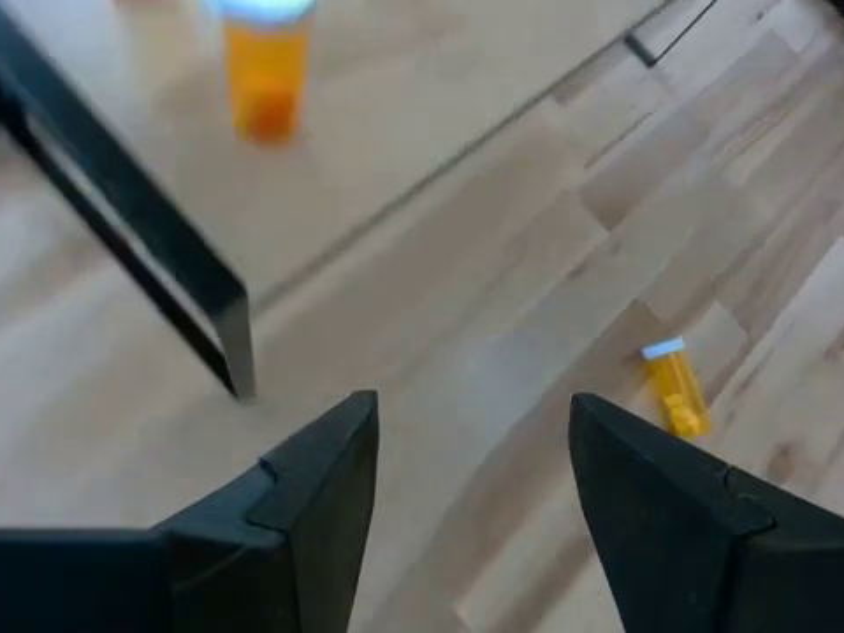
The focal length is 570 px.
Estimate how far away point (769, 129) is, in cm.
46.9
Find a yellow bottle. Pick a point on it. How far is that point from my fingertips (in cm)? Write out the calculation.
Where the fingertips would meet: pixel (486, 421), depth ≈ 11.0 cm
Yellow bottle: pixel (266, 46), depth ≈ 14.5 cm
Ahead = object depth − fingertip depth = 14.5 − 11.0 = 3.5 cm
Right of the fingertips ≈ -5.3 cm
Down from the fingertips ≈ -8.9 cm
Total distance = √(ahead² + right² + down²) = √(3.5² + (-5.3)² + (-8.9)²) = 10.9 cm
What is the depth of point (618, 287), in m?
0.388
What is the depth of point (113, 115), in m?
0.180
